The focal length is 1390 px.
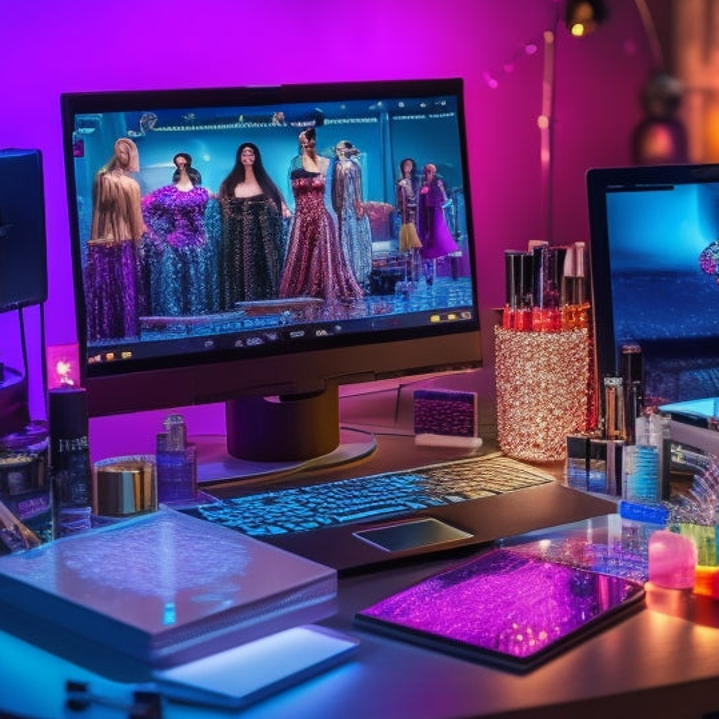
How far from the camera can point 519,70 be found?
223cm

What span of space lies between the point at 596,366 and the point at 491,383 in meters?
0.56

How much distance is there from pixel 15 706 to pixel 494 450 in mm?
904

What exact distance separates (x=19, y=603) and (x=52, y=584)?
4 centimetres

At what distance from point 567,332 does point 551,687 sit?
76cm

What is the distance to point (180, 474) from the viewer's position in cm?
159

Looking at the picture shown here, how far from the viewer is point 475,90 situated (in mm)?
2197

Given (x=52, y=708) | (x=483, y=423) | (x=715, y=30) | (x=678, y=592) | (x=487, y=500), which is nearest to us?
(x=52, y=708)

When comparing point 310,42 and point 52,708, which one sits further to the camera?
point 310,42

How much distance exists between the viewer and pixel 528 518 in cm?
147

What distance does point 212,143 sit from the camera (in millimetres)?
1653

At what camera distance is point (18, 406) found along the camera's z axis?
1615 mm

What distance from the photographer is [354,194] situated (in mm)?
1740

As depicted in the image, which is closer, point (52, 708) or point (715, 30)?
point (52, 708)

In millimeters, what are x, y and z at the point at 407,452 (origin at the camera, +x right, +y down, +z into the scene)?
(62, 121, 1809)

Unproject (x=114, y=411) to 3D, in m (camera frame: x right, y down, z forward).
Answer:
(-0.28, 0.06, 1.62)

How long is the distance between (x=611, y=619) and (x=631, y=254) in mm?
645

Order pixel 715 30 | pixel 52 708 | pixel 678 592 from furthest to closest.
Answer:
pixel 715 30 → pixel 678 592 → pixel 52 708

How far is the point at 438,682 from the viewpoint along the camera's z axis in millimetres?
1073

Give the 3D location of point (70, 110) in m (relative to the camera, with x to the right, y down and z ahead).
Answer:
(-0.33, -0.28, 1.58)

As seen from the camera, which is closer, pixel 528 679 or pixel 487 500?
pixel 528 679

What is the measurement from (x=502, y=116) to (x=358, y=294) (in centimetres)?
61

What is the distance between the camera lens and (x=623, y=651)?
1.13 meters
